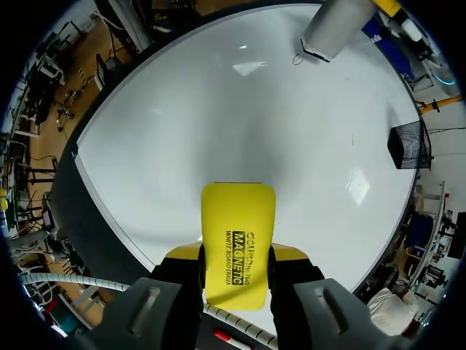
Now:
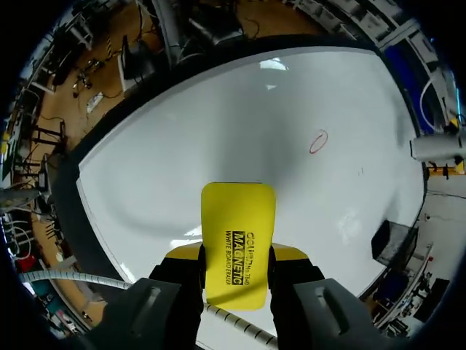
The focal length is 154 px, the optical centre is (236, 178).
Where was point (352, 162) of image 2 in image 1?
[335, 72]
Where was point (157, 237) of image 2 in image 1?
[165, 169]
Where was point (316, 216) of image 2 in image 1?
[323, 113]
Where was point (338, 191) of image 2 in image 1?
[334, 93]
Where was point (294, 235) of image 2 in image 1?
[311, 133]
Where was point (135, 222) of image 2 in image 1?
[139, 162]
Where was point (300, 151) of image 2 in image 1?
[285, 63]
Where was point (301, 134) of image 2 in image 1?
[280, 53]
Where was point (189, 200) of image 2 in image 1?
[195, 116]
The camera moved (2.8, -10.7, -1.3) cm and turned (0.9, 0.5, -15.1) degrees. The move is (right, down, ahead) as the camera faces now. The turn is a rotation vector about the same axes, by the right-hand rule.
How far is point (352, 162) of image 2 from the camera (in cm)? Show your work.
In image 1: (335, 72)
Lens distortion: too large to triangulate
Estimated depth ≈ 19.7 cm
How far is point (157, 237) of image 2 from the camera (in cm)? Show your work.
In image 1: (165, 169)
Lens distortion: too large to triangulate
Estimated depth ≈ 17.5 cm
